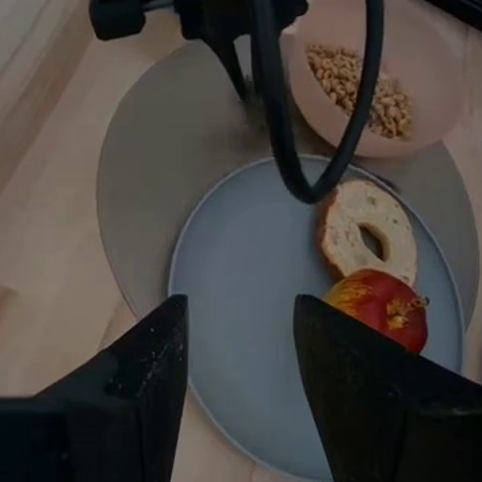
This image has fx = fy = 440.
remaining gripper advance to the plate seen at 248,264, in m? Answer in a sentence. In the gripper's forward direction, the gap from the tips to the plate seen at 248,264 measures 0.244 m.
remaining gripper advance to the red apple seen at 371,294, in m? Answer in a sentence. In the gripper's forward direction, the gap from the tips to the red apple seen at 371,294 measures 0.176 m.
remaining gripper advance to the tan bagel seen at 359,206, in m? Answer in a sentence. In the gripper's forward direction, the gap from the tips to the tan bagel seen at 359,206 measures 0.286 m.
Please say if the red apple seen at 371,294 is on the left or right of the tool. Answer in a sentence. With the gripper as reference, the red apple seen at 371,294 sits to the right.
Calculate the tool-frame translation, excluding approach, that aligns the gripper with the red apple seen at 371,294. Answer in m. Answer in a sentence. Move the gripper 0.103 m to the right and 0.082 m down.
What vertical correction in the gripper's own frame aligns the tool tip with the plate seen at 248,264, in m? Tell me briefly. It's 0.088 m down in the gripper's frame.
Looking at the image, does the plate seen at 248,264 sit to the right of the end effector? yes
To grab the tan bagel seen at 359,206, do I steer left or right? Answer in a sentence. Compared with the jaws, the tan bagel seen at 359,206 is off to the right.
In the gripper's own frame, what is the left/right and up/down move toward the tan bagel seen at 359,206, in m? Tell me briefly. Go 0.126 m to the right and 0.049 m down.
